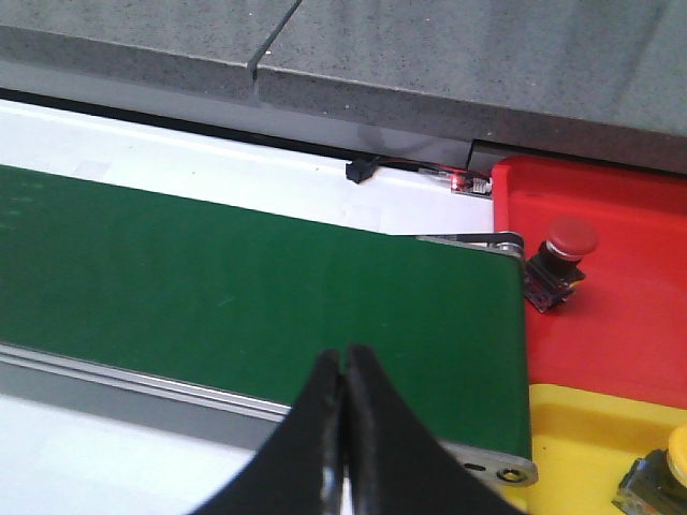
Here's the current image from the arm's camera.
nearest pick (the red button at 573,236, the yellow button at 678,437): yellow button
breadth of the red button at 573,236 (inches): 1.4
